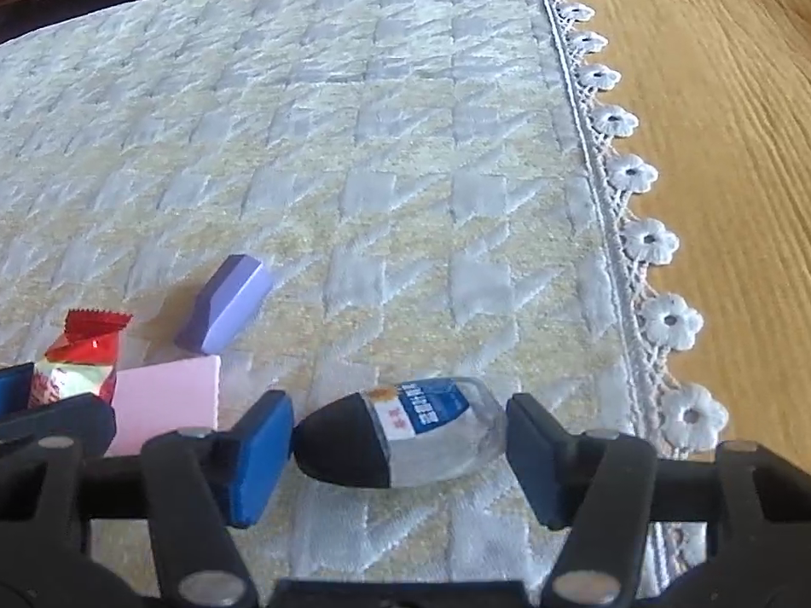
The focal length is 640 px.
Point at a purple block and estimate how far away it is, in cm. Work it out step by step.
Location: (226, 304)
Edge pixels: (199, 291), (249, 322)
Size in pixels = sqrt((249 - 199)^2 + (322 - 291)^2) = 59 px
Real size ≈ 2.0 cm
Depth = focal length * real size / size in pixels = 640 * 2.0 / 59 = 21.7 cm
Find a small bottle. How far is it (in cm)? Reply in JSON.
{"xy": [408, 433], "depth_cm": 13.4}
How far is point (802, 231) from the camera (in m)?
0.205
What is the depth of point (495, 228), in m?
0.229
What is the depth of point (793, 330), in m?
0.179
